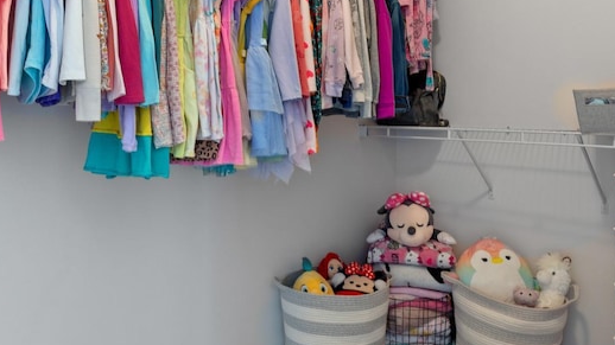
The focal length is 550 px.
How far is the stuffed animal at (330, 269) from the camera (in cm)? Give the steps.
Edge pixels: (322, 258), (341, 281)
Actual size ≈ 12.9 cm
Apparent size = √((341 − 322)² + (281 − 258)²) = 30 px
Depth = focal length × actual size ÷ apparent size = 550 × 12.9 ÷ 30 = 236.5 cm
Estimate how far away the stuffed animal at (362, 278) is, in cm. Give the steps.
Edge pixels: (331, 281), (386, 280)
Actual size ≈ 22.3 cm
Apparent size = √((386 − 331)² + (281 − 280)²) = 55 px
Depth = focal length × actual size ÷ apparent size = 550 × 22.3 ÷ 55 = 223.0 cm
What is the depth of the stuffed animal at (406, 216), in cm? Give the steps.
Edge pixels: (367, 241), (456, 241)
Actual size ≈ 40.5 cm
Apparent size = 456 − 367 = 89 px
Depth = focal length × actual size ÷ apparent size = 550 × 40.5 ÷ 89 = 250.3 cm
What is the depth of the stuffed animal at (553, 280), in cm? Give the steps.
Edge pixels: (552, 252), (555, 309)
Actual size ≈ 22.6 cm
Apparent size = √((555 − 552)² + (309 − 252)²) = 57 px
Depth = focal length × actual size ÷ apparent size = 550 × 22.6 ÷ 57 = 218.1 cm
